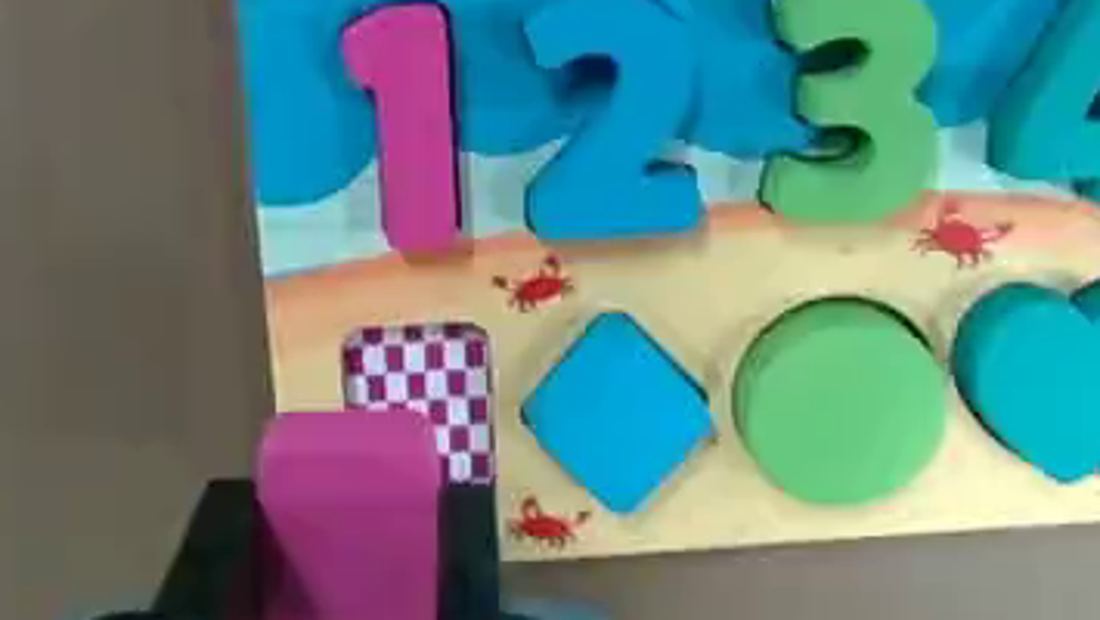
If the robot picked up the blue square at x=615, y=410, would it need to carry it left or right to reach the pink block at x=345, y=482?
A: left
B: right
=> A
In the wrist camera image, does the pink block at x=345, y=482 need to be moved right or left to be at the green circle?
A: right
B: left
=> A
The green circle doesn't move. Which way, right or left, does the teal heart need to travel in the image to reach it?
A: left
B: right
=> A
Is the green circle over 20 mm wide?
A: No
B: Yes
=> B
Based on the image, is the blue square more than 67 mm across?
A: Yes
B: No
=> B
